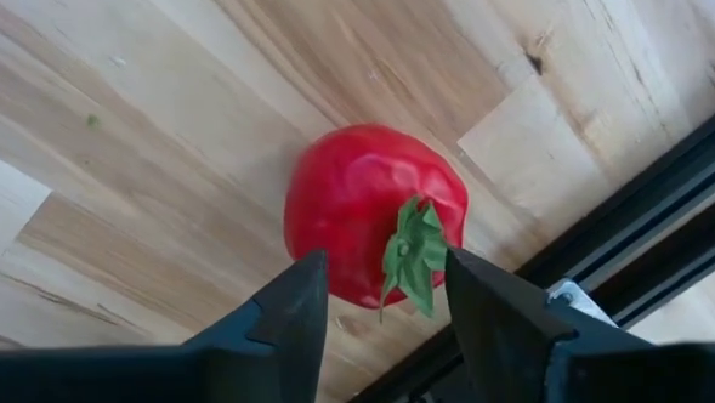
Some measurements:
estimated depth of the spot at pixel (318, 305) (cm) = 8.5
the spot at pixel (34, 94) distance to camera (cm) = 14.4
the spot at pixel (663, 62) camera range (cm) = 17.9
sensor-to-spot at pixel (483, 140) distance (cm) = 18.3
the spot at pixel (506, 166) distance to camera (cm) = 19.2
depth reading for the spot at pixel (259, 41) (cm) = 14.8
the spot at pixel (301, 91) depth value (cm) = 15.9
